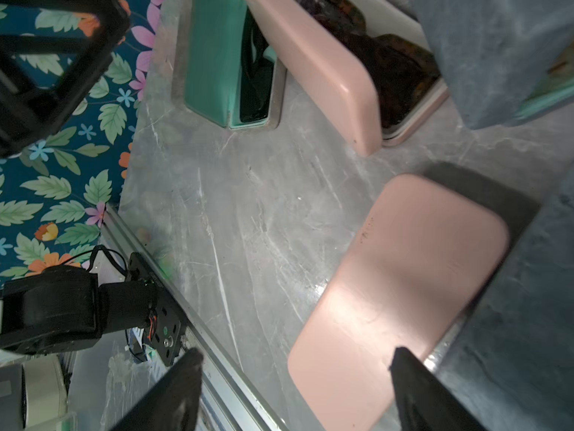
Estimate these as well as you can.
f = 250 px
How much does the wrist need to advance for the fingertips to be even with the shut pink case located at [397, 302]? (in cm) Answer in a sentence.
=> Moving straight along its axis, the tool tip reaches the level of the shut pink case after 4.7 centimeters.
Would the gripper have to move left or right to meet the shut pink case? Answer in a sentence.
=> In this image, the shut pink case sits on the gripper's right.
